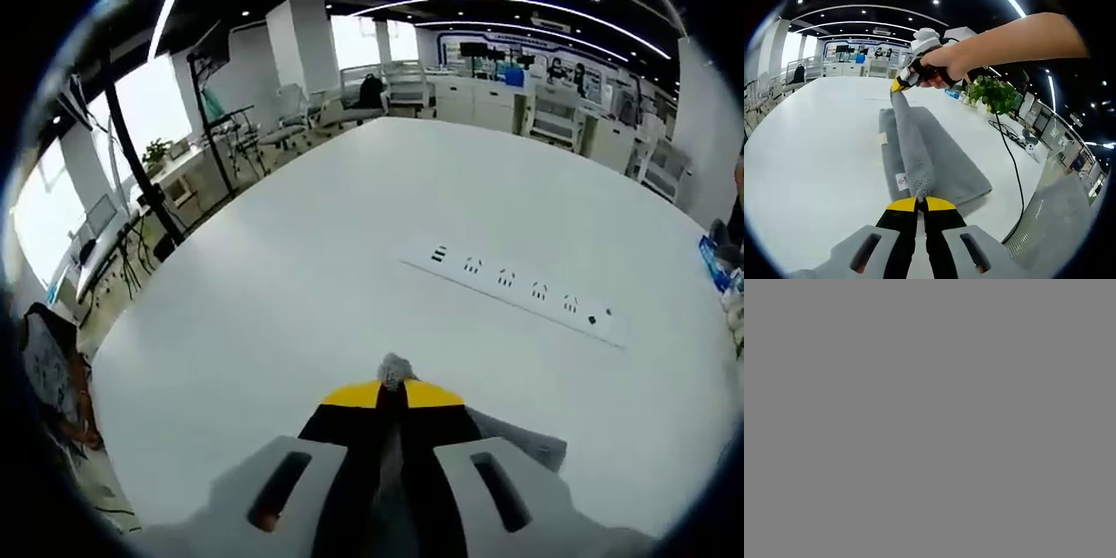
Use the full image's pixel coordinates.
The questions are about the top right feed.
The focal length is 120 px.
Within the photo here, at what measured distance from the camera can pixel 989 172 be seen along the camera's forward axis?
0.284m

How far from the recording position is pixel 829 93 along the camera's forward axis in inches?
15.67

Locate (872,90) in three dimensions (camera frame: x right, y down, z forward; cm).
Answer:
(-27.5, -26.3, 55.2)

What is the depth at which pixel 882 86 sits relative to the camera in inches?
26.63

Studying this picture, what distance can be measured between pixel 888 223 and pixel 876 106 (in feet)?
1.354

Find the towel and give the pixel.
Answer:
[918, 145]

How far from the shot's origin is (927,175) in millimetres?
131

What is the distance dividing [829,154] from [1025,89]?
2.438 meters

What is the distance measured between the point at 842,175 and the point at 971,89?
914mm

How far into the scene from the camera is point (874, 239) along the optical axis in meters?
0.046

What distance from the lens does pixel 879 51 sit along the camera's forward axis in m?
4.593

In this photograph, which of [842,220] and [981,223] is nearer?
[842,220]

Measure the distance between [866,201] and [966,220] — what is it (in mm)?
154

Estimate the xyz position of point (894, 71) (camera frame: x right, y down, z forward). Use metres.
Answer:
(-0.705, -1.550, 2.334)

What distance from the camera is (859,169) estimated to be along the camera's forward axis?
0.182 m

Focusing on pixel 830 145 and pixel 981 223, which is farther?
pixel 830 145

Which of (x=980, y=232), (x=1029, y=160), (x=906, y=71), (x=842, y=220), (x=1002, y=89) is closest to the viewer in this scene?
(x=980, y=232)

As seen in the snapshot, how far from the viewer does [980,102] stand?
0.855 m
